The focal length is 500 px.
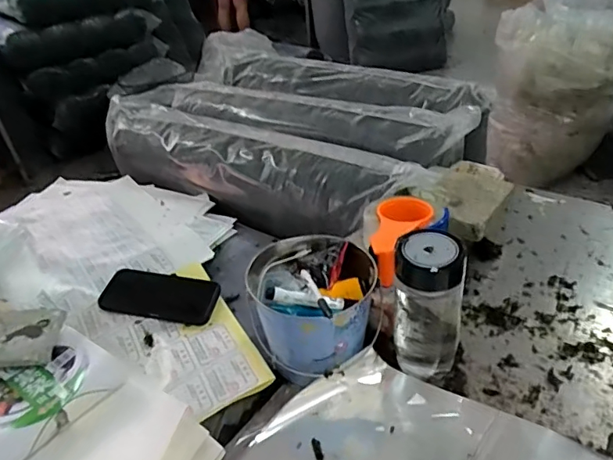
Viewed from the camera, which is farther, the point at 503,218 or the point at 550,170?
the point at 550,170

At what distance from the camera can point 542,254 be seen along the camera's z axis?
787 millimetres

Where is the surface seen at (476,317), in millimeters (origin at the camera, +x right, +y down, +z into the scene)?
(235, 120, 692)

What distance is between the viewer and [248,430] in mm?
581

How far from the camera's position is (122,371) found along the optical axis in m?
0.656

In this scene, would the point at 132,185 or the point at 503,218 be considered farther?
the point at 132,185

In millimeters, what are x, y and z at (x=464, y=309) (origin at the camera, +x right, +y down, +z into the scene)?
(223, 112, 705)

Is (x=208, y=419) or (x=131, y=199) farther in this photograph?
(x=131, y=199)

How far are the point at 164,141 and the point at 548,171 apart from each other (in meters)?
1.707

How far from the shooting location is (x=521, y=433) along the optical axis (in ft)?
1.732

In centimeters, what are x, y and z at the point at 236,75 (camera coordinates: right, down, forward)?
(-20.1, -44.4, 143.2)

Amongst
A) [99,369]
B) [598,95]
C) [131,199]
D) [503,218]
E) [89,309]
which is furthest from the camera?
[598,95]

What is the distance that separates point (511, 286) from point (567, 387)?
0.178 meters

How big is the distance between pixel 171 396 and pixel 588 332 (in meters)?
0.539

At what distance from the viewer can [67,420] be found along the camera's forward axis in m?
0.597

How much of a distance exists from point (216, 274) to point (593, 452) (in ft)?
1.801

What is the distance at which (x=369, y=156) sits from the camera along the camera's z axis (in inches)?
33.68

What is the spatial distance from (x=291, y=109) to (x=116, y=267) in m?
0.529

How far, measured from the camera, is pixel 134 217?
94.3 centimetres

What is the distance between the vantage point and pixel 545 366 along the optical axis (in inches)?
24.14

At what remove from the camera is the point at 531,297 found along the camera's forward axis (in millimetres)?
711

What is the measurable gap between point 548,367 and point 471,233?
8.36 inches

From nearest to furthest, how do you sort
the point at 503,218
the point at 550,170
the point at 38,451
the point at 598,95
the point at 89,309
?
the point at 38,451
the point at 89,309
the point at 503,218
the point at 598,95
the point at 550,170
